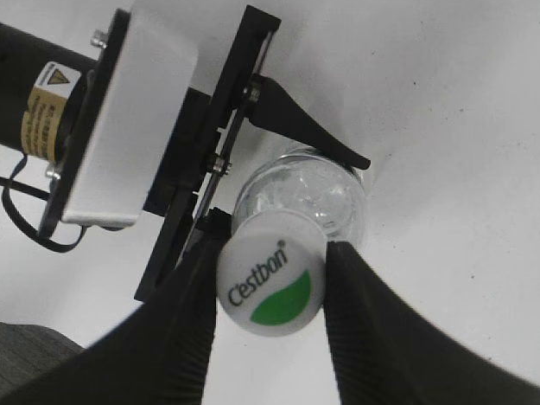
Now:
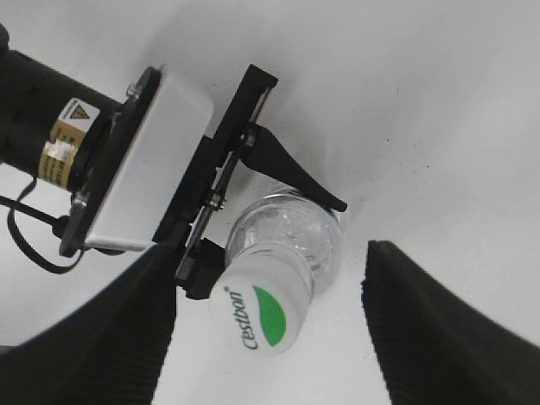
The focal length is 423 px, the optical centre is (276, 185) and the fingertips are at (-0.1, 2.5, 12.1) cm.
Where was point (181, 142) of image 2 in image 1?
[164, 96]
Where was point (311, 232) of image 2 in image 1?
[331, 195]
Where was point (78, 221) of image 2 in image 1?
[53, 196]
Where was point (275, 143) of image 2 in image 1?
[283, 95]
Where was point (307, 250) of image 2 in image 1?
[327, 216]
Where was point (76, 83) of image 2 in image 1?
[54, 46]
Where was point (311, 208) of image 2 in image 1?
[329, 167]
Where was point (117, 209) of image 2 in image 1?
[95, 180]
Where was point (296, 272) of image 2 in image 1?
[311, 240]
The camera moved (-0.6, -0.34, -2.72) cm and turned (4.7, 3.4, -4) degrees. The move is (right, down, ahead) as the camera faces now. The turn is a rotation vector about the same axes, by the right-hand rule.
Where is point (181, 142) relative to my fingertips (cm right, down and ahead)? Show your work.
Same point in image 1: (164, 96)
Lens distortion: small
With the camera's turn undone = (164, 96) rotated by (-4.7, -3.4, 4) degrees = (144, 122)
Disparity in x = 144 - 181 = -37 px
Pixels from centre = 144 - 276 = -132 px
Depth = (focal length * move right - pixels from centre * move ahead) / disparity = (423 * (-0.6) - (-132) * (-2.72)) / (-37) = (-253.8 - 359.04) / (-37) = -612.84 / (-37) = 16.6 cm
Right of the camera = (x - centre x) * depth / focal length = (181 - 276) * 16.6 / 423 = -3.7 cm
Down from the camera = (y - centre y) * depth / focal length = (142 - 185) * 16.6 / 423 = -1.7 cm
From the fingertips = (right, down, depth) - fingertips = (-3.7, -1.7, 16.6) - (-0.1, 2.5, 12.1) = (-3.6, -4.2, 4.5) cm
Would the fingertips close on that exact spot? no
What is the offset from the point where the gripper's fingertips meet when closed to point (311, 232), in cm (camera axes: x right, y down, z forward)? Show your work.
Same point in image 1: (331, 195)
Lens distortion: small
With the camera's turn undone = (331, 195) rotated by (-4.7, -3.4, 4) degrees = (304, 233)
Disparity in x = 304 - 311 = -7 px, too small to triangulate
Depth by eye: about 20.0 cm
Right of the camera = (x - centre x) * depth / focal length = (311 - 276) * 20.0 / 423 = 1.7 cm
Down from the camera = (y - centre y) * depth / focal length = (232 - 185) * 20.0 / 423 = 2.2 cm
From the fingertips = (right, down, depth) - fingertips = (1.7, 2.2, 20.0) - (-0.1, 2.5, 12.1) = (1.8, -0.3, 7.9) cm
Would the fingertips close on that exact spot? no
